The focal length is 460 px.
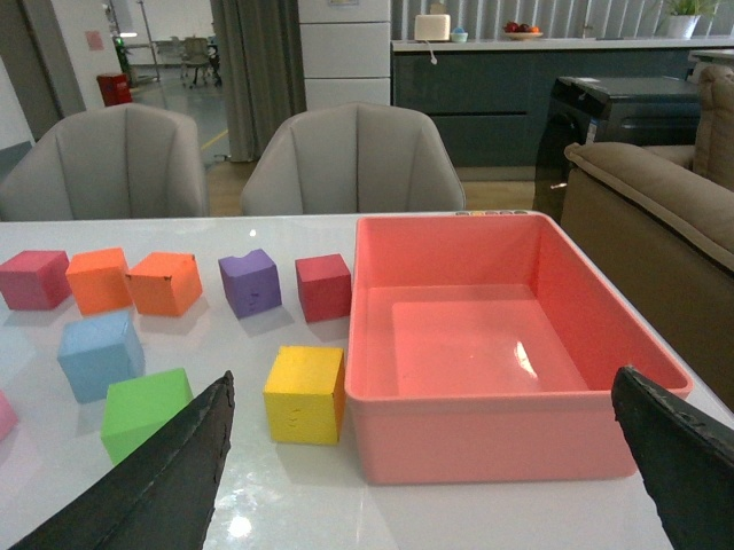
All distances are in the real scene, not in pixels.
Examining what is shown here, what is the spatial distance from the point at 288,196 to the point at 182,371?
2.232 feet

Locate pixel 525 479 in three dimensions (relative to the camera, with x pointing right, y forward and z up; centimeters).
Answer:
(12.7, 36.6, -16.1)

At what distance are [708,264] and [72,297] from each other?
3.979ft

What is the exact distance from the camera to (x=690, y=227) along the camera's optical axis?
105.1 centimetres

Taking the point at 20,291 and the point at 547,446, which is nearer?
the point at 547,446

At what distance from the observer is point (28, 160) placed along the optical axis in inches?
39.47

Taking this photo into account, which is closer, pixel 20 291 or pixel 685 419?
pixel 685 419

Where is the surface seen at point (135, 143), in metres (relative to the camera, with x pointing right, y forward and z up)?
(-0.542, 1.058, 0.320)

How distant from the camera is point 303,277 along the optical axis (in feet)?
1.782

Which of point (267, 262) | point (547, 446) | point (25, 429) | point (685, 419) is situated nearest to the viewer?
point (685, 419)

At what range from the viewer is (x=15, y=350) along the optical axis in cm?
53.5

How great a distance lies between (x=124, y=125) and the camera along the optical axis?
3.503 ft

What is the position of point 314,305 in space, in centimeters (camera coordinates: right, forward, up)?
(-6.5, 55.6, -3.0)

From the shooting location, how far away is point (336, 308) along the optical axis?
0.568 m

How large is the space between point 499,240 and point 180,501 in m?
0.569

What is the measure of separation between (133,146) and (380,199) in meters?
0.591

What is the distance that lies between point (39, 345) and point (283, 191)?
58.3 centimetres

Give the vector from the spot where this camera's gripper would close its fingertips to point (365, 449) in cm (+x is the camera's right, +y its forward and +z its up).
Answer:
(-1.0, 24.4, -10.5)

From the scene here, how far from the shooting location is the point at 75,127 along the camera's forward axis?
3.432 feet

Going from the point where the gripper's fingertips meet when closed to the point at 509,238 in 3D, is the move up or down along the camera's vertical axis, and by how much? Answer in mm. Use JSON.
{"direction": "up", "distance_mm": 77}

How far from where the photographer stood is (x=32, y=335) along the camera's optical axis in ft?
1.840

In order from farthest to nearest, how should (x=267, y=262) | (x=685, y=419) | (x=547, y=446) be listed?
(x=267, y=262), (x=547, y=446), (x=685, y=419)

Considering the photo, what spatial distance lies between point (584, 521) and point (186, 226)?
76.3 centimetres

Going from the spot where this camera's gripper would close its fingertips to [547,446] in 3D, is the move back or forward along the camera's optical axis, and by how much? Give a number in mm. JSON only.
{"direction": "forward", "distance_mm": 239}

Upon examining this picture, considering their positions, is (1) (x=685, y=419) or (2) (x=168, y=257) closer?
(1) (x=685, y=419)

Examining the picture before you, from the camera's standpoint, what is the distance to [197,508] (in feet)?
0.271

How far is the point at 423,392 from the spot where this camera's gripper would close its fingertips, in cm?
37.6
